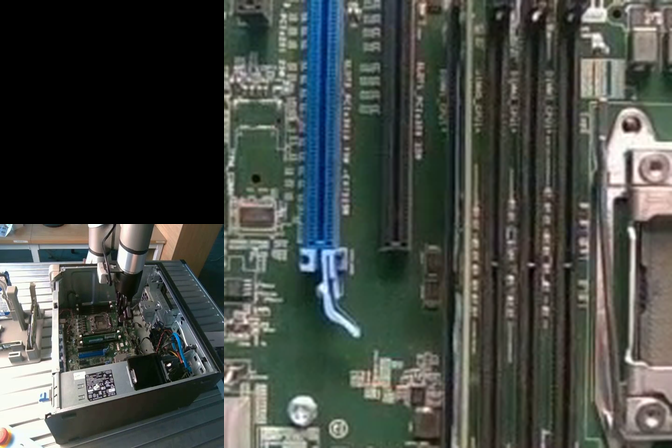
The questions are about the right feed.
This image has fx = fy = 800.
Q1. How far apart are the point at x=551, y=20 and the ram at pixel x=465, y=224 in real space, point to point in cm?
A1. 6.4

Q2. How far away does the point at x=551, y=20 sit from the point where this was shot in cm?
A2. 23.1

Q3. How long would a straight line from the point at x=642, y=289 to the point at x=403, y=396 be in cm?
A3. 7.6

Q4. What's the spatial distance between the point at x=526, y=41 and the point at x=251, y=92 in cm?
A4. 8.1

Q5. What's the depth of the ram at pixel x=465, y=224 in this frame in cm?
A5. 22.7

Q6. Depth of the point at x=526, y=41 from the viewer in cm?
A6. 23.1

